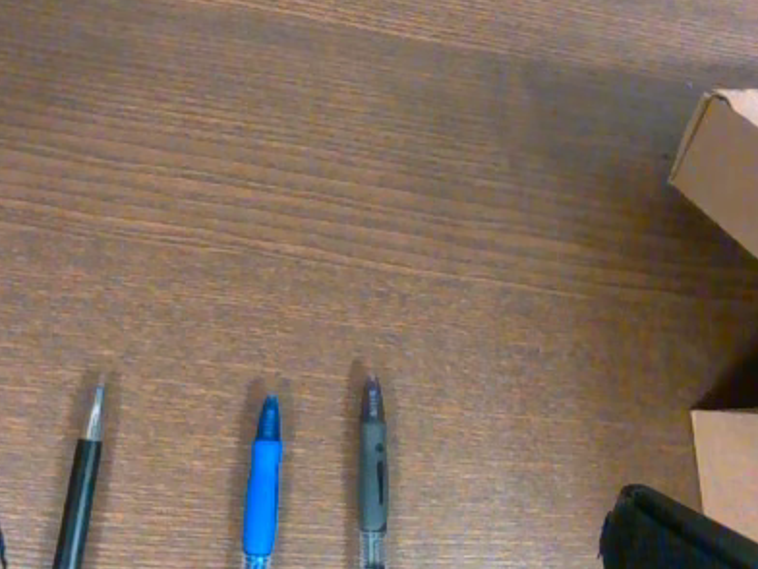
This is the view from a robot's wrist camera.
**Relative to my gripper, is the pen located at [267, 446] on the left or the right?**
left

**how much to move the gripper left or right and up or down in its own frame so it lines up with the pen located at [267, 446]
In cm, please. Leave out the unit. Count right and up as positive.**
(-2, -8)

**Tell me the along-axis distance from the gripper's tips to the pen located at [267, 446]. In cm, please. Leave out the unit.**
11

